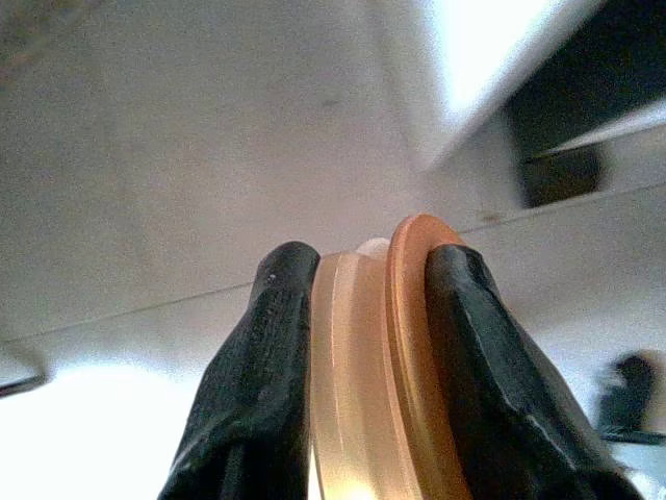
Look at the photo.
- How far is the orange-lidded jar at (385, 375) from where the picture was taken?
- 8.0 cm
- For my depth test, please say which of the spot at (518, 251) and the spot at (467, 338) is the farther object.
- the spot at (518, 251)
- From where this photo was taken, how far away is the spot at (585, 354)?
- 62.2 cm
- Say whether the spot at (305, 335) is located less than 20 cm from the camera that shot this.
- yes
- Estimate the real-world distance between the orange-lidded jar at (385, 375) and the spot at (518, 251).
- 60.4 cm
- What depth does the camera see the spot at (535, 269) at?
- 62.4 cm
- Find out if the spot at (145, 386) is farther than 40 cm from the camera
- yes
